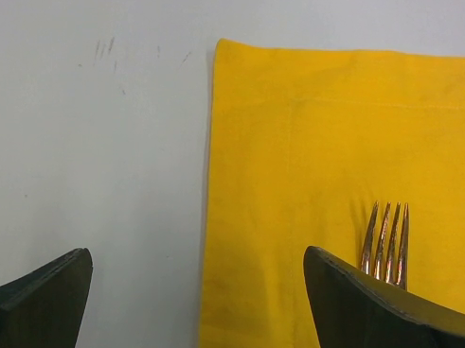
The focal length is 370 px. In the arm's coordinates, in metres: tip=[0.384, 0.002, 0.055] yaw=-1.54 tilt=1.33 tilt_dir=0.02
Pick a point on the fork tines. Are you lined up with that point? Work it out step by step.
Fork tines: pixel (391, 244)
Spot straight below the gripper: (194, 282)
Error right in the image ≈ 0.101 m
Error up in the image ≈ 0.020 m
Image right, in the arm's axes = (cos(yaw), sin(yaw)) = (cos(-1.54), sin(-1.54)) = (0.031, -1.000)
Image up, in the arm's axes = (-sin(yaw), cos(yaw)) = (1.000, 0.031)
Move = error right × image right + error up × image up = 0.101 × (0.031, -1.000) + 0.020 × (1.000, 0.031) = (0.023, -0.100) m
Target = tip + move = (0.384, 0.002) + (0.023, -0.100) = (0.407, -0.098) m
Distance to move = √(0.023² + (-0.100)²) = 0.103 m
Lined up (within 0.02 m)? 0.103 ≥ 0.02, so no
